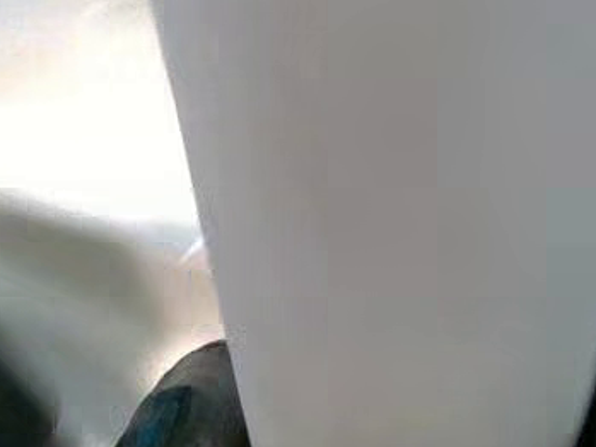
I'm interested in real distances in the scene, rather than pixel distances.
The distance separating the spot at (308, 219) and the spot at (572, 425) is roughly 35 millimeters.
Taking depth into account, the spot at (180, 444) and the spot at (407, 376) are 22 millimeters apart.
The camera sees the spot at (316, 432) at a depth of 59 millimeters.
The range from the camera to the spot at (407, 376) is 56 millimeters.
